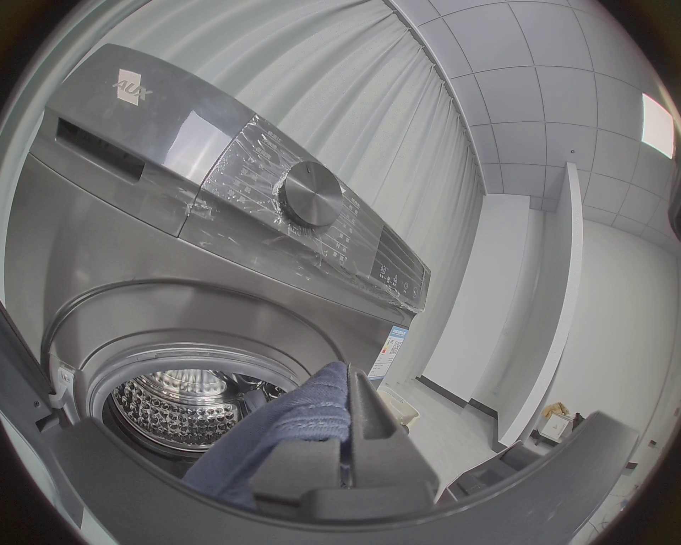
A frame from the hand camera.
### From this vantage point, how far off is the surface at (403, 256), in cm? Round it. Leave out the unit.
28

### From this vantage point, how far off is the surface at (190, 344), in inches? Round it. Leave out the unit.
5

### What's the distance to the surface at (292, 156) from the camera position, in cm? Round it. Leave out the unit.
15

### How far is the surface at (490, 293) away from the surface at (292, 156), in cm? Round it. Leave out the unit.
255

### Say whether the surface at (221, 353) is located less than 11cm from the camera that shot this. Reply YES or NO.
NO.

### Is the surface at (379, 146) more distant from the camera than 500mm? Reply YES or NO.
YES.

